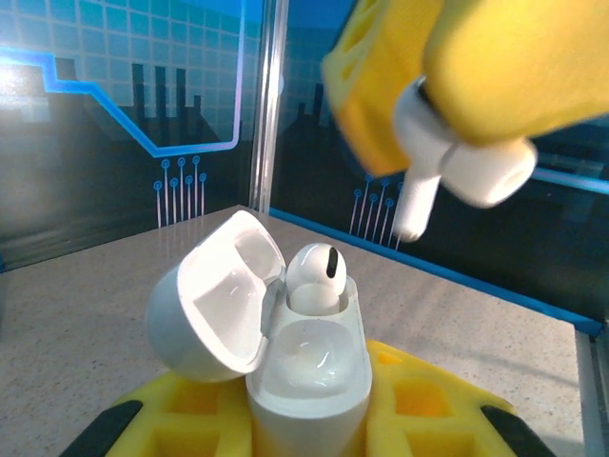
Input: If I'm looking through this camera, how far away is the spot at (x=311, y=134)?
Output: 83.4 cm
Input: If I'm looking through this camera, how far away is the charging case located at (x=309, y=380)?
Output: 5.9 cm
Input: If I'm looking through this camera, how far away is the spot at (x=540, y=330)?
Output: 54.5 cm
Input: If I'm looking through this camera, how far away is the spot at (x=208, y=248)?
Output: 6.9 cm
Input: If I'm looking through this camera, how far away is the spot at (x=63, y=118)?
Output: 53.4 cm
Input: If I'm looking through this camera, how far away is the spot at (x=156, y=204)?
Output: 71.0 cm
